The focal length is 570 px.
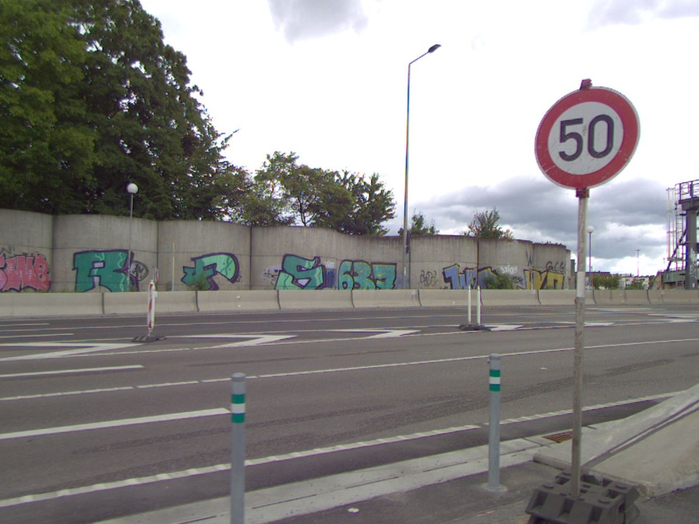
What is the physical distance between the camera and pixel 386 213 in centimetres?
3963

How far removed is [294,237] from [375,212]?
11.3 metres

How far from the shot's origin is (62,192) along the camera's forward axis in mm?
26800

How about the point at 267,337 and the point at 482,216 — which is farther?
the point at 482,216

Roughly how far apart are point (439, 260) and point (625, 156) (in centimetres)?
2989

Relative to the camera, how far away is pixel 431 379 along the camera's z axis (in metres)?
8.31

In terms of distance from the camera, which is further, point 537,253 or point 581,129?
point 537,253

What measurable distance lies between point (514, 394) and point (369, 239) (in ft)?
88.0

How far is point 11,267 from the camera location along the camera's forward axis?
77.8 feet

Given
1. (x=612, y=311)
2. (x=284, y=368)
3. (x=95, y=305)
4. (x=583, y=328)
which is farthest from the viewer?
(x=612, y=311)

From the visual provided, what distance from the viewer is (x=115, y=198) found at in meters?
29.3

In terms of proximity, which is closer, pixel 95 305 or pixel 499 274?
pixel 95 305

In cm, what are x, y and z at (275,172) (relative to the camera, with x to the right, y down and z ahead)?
(-378, -432, 2841)

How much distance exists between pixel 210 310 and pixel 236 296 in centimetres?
174

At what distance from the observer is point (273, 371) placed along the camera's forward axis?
861cm

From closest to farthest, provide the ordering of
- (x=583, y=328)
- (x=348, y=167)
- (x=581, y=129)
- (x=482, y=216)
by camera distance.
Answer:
(x=581, y=129), (x=583, y=328), (x=482, y=216), (x=348, y=167)

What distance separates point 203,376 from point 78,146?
20202 millimetres

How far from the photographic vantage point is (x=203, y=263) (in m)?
27.1

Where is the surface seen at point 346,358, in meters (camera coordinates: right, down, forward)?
(-0.06, 1.65, 10.01)

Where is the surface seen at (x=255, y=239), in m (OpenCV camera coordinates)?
(-4.92, -1.12, 29.24)

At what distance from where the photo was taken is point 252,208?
2831 cm

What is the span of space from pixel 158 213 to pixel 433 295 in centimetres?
1455

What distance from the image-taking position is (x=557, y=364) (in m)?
10.1
